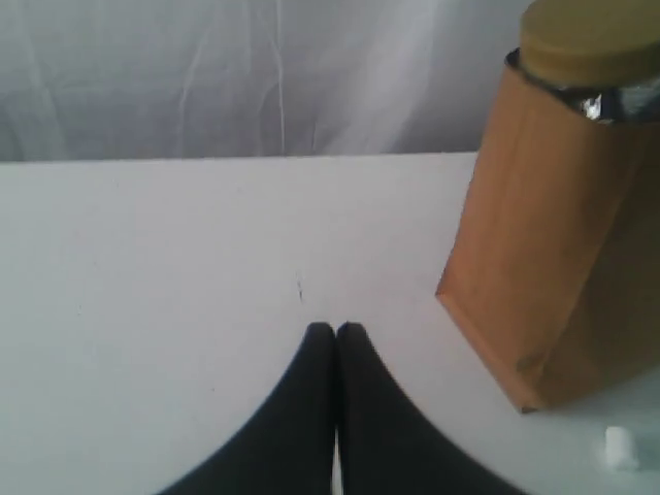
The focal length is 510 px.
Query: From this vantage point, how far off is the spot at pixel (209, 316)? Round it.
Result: Roughly 0.49 m.
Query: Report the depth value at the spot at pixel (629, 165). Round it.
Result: Its depth is about 0.29 m.
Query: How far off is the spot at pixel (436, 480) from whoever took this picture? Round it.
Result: About 0.06 m from the camera.
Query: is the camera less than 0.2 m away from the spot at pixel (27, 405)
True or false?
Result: false
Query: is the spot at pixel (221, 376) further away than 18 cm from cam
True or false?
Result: true
